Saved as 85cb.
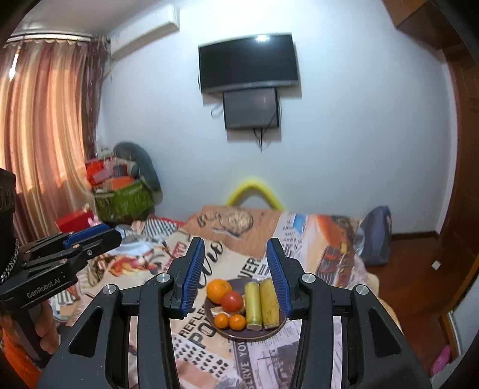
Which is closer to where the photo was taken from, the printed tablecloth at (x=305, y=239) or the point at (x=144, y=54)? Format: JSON {"result": "printed tablecloth at (x=305, y=239)"}
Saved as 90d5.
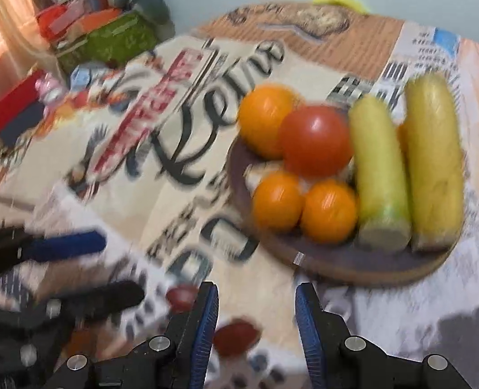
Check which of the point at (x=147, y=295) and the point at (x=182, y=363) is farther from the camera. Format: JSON {"result": "point at (x=147, y=295)"}
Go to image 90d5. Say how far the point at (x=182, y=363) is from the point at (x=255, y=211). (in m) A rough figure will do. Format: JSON {"result_m": 0.11}
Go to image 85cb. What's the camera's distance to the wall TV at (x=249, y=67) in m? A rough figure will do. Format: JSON {"result_m": 1.08}
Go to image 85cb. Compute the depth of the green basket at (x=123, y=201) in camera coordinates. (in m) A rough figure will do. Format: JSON {"result_m": 1.37}
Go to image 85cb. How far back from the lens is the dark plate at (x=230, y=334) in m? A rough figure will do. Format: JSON {"result_m": 0.30}
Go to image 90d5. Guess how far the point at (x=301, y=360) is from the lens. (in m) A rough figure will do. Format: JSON {"result_m": 0.13}
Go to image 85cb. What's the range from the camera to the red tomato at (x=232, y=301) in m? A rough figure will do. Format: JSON {"result_m": 0.34}
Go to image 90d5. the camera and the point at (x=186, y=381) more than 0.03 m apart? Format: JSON {"result": true}
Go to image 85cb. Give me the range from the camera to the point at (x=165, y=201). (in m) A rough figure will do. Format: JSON {"result_m": 1.75}
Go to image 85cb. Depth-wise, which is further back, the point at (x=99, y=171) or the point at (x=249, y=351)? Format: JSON {"result": "point at (x=99, y=171)"}
